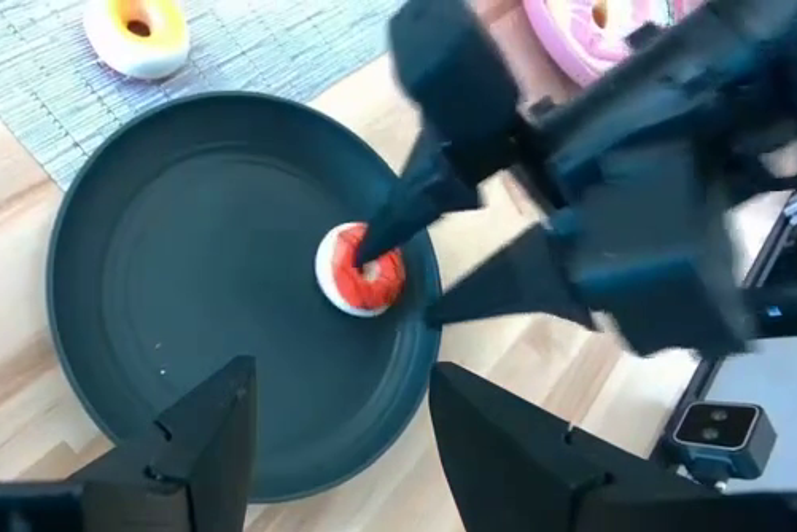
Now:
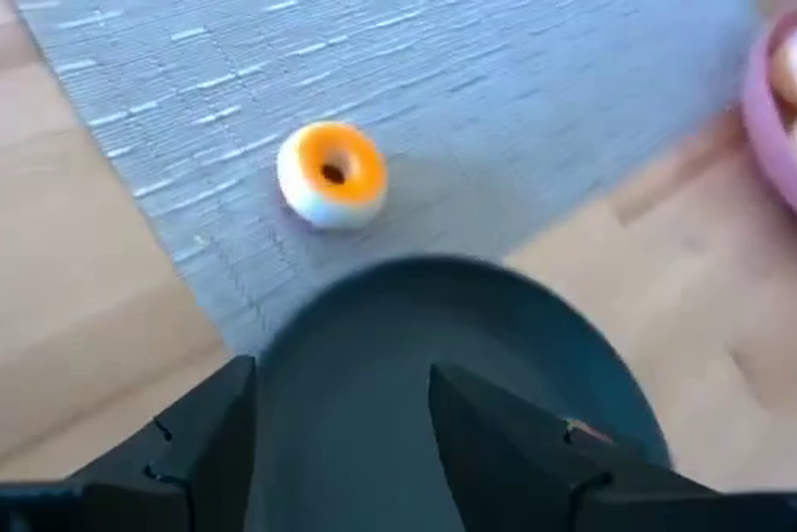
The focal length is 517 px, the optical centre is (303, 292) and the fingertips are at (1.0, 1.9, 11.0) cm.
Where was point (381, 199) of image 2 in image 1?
[186, 49]
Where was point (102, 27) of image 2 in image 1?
out of view
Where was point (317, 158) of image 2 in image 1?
[122, 13]
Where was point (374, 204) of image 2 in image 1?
[180, 53]
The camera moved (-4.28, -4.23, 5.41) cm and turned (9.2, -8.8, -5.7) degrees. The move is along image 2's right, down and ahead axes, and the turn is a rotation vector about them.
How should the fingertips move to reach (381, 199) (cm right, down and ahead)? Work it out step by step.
Same point in image 1: (186, 49)
Lens distortion: small
Without the rotation = (186, 49) rotated by (-9.2, 8.8, 5.7) degrees = (290, 142)
Parallax in x = 290 − 381 = -91 px
Pixels from centre = 290 − 303 = -13 px
Depth = (focal length × move right − pixels from centre × move ahead) / parallax = (517 × (-4.28) − (-13) × 5.41) / (-91) = (-2212.76 − (-70.33)) / (-91) = -2142.43 / (-91) = 23.5 cm
Right of the camera = (x − centre x) × depth / focal length = (381 − 303) × 23.5 / 517 = 3.5 cm
Down from the camera = (y − centre y) × depth / focal length = (199 − 292) × 23.5 / 517 = -4.2 cm
From the fingertips = (right, down, depth) − fingertips = (3.5, -4.2, 23.5) − (1.0, 1.9, 11.0) = (2.5, -6.1, 12.5) cm
Would the fingertips close on that exact spot? no
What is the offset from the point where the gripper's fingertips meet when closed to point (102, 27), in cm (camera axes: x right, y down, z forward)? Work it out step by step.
Same point in image 1: out of view, so can't triangulate
Depth ≈ 22.7 cm
Right of the camera ≈ -8.9 cm
Down from the camera ≈ -11.8 cm
From the fingertips = (right, down, depth) − fingertips = (-8.9, -11.8, 22.7) − (1.0, 1.9, 11.0) = (-9.9, -13.7, 11.7) cm
Would the fingertips close on that exact spot? no
